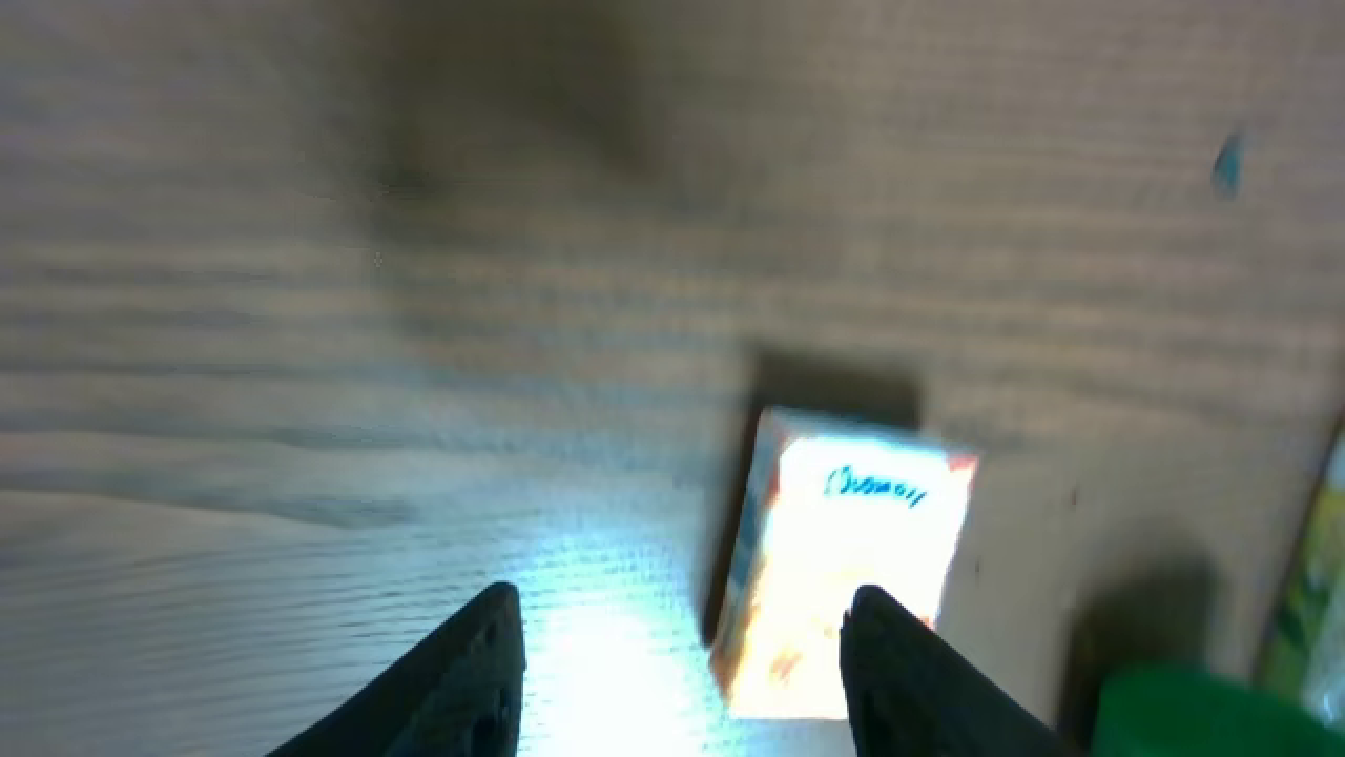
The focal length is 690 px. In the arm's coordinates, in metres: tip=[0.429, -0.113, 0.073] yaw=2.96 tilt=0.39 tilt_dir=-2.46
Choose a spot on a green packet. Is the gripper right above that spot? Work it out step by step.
Green packet: at (1306, 640)
Where the gripper would land: (588, 458)
Error right in the image ≈ 0.244 m
Error up in the image ≈ -0.077 m
Image right, in the arm's axes = (cos(yaw), sin(yaw)) = (cos(2.96), sin(2.96)) = (-0.984, 0.181)
Image up, in the arm's axes = (-sin(yaw), cos(yaw)) = (-0.181, -0.984)
Move = error right · image right + error up · image up = 0.244 · (-0.984, 0.181) + (-0.077) · (-0.181, -0.984) = (-0.226, 0.120) m
New position = tip + move = (0.429, -0.113) + (-0.226, 0.120) = (0.203, 0.007) m
Distance to move = √((-0.226)² + 0.120²) = 0.256 m
Lined up (within 0.02 m)? 0.256 ≥ 0.02, so no
